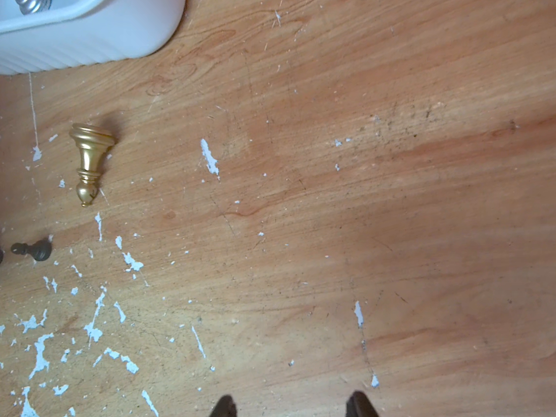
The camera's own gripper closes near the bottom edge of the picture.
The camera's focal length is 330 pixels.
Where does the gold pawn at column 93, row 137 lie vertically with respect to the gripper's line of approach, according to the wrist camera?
Up 3.2 centimeters.
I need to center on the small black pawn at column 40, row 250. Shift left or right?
Left.
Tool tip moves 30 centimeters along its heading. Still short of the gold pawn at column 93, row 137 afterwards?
No.
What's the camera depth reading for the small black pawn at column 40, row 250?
26.2 centimeters.
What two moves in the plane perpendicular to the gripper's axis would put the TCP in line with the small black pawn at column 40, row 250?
Left 20.2 centimeters, then down 4.7 centimeters.
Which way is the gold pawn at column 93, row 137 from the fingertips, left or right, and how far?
Left 14.9 centimeters.
